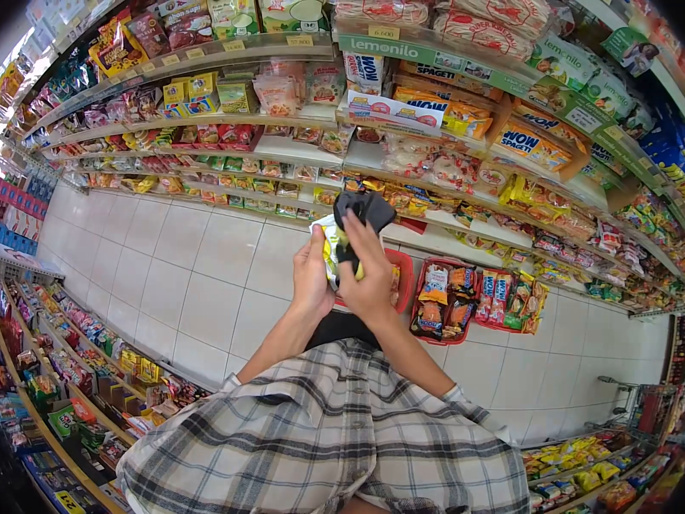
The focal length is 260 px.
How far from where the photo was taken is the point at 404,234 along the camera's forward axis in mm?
1260

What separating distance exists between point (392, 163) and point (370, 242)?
0.471 metres

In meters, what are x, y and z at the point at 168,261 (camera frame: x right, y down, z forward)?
(-1.032, 0.022, 1.322)

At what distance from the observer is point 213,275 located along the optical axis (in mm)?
1298

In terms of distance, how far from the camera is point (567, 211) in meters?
0.603

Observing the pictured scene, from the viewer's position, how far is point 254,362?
0.345 m

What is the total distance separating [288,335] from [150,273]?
57.28 inches

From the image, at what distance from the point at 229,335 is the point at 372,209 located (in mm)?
1138

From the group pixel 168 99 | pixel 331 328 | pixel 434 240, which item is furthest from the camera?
pixel 434 240

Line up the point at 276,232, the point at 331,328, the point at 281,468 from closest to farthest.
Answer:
the point at 281,468
the point at 331,328
the point at 276,232

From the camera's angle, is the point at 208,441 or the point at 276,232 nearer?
the point at 208,441

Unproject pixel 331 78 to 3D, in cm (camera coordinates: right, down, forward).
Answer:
(-2.8, -46.1, 56.8)

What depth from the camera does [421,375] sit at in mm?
349

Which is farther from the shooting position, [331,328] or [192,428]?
[331,328]

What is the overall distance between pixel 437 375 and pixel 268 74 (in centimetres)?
74.7

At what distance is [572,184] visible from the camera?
1.506 feet

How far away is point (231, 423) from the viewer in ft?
0.671

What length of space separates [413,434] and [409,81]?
657 mm

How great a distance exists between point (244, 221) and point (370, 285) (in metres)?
1.189

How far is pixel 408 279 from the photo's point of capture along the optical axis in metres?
1.141

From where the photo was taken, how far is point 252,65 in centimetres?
53.6

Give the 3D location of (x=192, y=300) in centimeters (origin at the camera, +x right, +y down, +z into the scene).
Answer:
(-82.4, 23.7, 126.7)

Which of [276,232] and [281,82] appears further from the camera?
[276,232]
